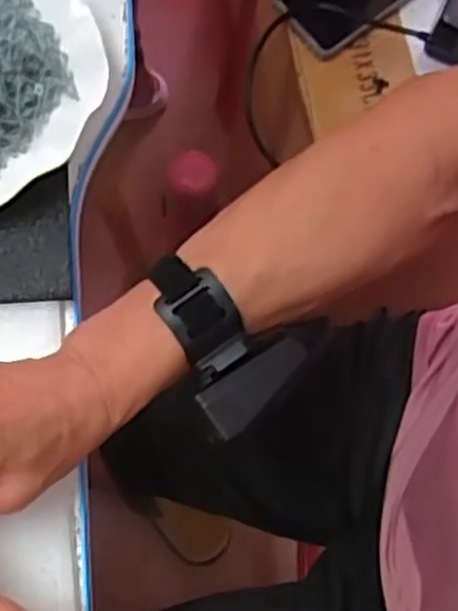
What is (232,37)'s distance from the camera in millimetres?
1168

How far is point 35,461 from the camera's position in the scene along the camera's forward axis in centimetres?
36.0

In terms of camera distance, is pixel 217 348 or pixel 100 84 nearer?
pixel 217 348

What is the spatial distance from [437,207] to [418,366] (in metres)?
0.172

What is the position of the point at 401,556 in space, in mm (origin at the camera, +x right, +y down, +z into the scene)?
(111, 161, 484)

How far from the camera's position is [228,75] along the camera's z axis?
1224 millimetres

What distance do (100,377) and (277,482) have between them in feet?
0.793

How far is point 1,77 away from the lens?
445mm

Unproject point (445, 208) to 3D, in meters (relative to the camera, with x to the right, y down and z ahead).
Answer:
(0.111, -0.048, 0.418)

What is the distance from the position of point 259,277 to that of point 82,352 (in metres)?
0.101

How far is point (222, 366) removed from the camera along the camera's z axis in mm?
417

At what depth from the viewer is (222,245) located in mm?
410

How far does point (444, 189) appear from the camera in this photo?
410 mm

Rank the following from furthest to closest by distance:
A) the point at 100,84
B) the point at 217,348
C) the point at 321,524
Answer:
the point at 321,524 → the point at 100,84 → the point at 217,348

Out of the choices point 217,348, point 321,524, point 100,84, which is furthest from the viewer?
point 321,524

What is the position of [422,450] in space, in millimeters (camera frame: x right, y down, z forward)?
(122, 92, 489)

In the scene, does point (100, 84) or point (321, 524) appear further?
point (321, 524)

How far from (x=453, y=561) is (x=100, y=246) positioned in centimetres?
69.8

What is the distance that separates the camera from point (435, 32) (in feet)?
2.437

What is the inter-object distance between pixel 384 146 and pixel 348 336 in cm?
20.9

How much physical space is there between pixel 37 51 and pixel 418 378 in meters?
0.321

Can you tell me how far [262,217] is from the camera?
0.409 meters
